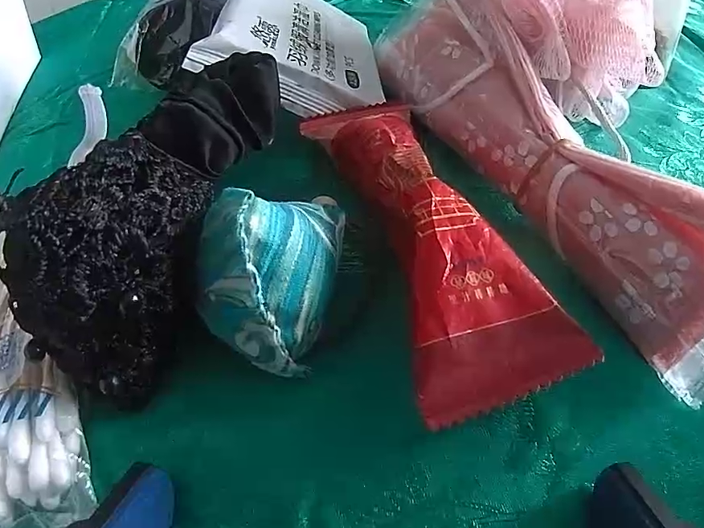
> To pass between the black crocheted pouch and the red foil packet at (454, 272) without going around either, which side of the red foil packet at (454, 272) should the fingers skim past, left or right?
left
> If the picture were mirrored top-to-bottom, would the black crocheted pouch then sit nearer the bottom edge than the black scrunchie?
no
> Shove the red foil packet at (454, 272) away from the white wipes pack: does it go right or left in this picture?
right
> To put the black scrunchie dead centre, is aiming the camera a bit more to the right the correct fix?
no
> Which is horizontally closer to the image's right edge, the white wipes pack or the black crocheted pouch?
the white wipes pack
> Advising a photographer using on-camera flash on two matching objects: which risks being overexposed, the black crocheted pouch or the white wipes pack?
the black crocheted pouch
